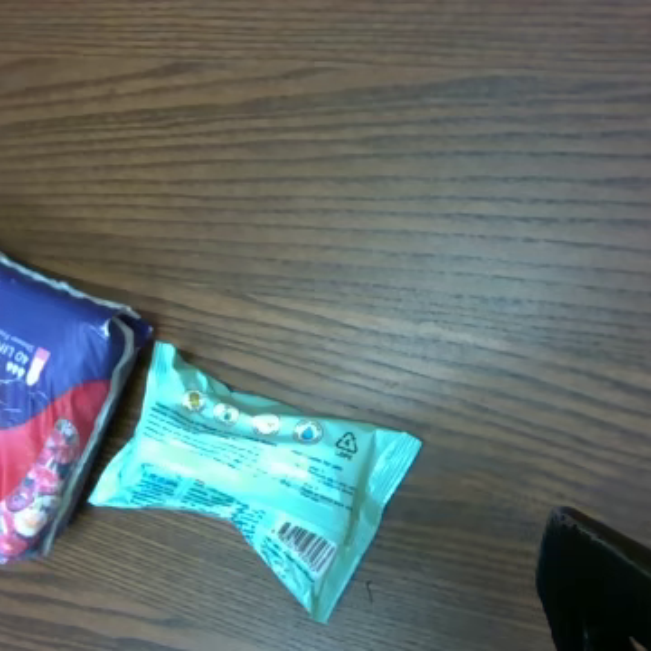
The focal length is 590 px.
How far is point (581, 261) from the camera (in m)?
0.252
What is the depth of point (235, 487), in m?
0.253
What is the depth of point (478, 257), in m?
0.264
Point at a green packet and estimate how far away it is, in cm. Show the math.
Location: (230, 458)
Endpoints: (143, 412), (374, 533)
Apparent span = √((374 - 143)² + (533 - 412)²) = 261 px
True span ≈ 11.4 cm
Depth = focal length · true span / apparent span = 590 · 11.4 / 261 = 25.8 cm
